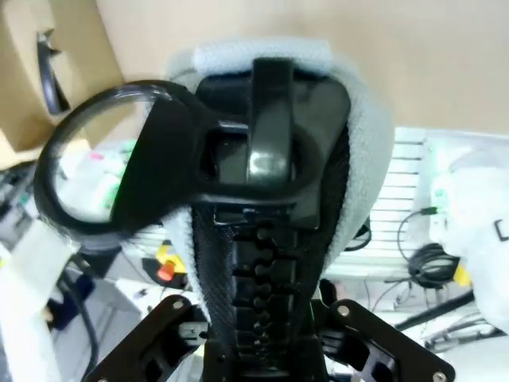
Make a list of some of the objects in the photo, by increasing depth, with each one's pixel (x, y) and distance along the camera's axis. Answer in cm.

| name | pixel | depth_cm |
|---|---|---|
| cardboard box | [86, 64] | 22.9 |
| black plastic handle | [56, 103] | 26.6 |
| black cable | [433, 313] | 54.7 |
| black cable | [429, 267] | 55.5 |

